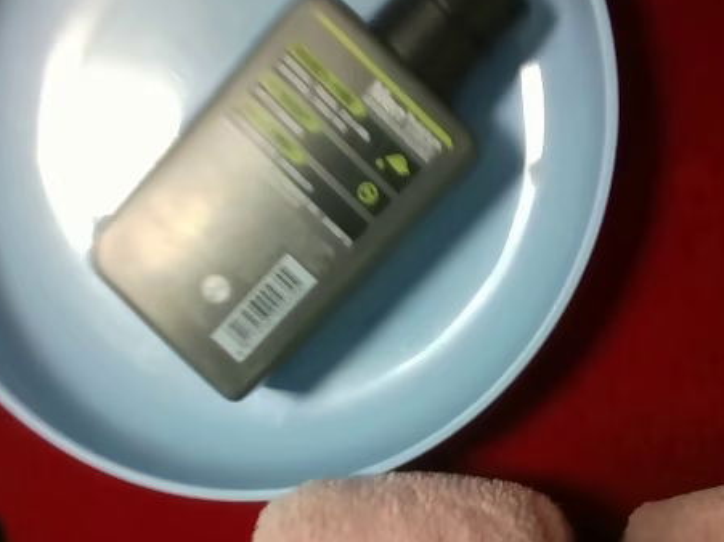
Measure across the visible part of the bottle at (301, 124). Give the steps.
Physical size ≈ 6.1 cm
Edges: (239, 67), (409, 225)
Apparent size = sqrt((409 - 239)^2 + (225 - 67)^2) = 232 px
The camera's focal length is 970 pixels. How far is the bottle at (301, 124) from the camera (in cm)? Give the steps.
Distance = focal length * physical size / apparent size = 970 * 6.1 / 232 = 25.5 cm
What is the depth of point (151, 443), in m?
0.302
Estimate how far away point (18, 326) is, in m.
0.305
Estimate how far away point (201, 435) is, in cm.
30.4
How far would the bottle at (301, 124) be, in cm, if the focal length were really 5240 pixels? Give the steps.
Distance = focal length * physical size / apparent size = 5240 * 6.1 / 232 = 137.8 cm
